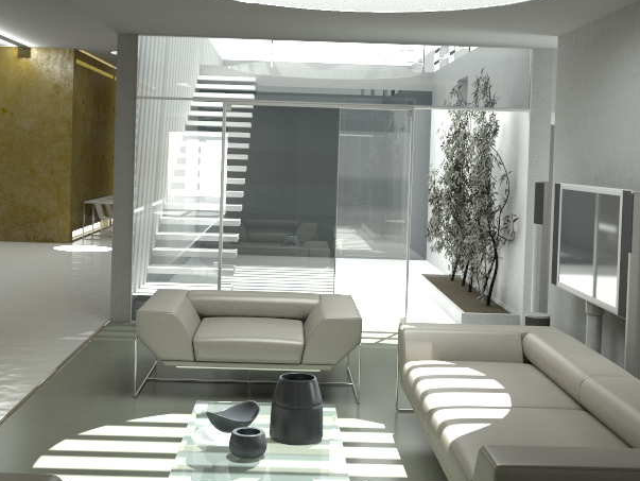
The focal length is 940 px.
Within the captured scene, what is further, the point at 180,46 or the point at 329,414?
the point at 180,46

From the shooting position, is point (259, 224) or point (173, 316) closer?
point (173, 316)

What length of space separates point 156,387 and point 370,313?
9.62ft

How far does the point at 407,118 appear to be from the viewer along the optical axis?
879 centimetres

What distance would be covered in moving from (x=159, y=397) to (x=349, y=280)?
3.06 metres

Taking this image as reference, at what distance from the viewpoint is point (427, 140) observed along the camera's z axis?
49.1 ft

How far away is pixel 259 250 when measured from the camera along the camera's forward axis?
8848 mm

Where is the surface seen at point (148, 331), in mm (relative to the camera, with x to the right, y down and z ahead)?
(-1118, 591, 6144)

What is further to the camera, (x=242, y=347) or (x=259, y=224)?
(x=259, y=224)

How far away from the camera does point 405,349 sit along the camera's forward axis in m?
5.75

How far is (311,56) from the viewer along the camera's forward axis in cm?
875

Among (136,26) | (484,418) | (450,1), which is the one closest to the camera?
(484,418)

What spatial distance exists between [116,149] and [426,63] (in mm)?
3021

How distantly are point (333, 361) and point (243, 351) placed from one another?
23.3 inches

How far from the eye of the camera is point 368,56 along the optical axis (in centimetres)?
877

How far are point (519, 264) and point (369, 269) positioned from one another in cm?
149

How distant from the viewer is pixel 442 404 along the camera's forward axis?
4.72 m

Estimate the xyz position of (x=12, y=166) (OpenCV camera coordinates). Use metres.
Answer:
(-5.21, -1.26, 15.77)

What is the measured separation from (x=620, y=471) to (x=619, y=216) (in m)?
2.81

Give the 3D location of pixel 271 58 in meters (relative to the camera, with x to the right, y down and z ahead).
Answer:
(-0.46, -1.70, 8.73)

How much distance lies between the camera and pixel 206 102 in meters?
8.75

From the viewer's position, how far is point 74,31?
1333 cm

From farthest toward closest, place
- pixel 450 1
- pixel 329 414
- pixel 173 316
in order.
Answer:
pixel 450 1
pixel 173 316
pixel 329 414
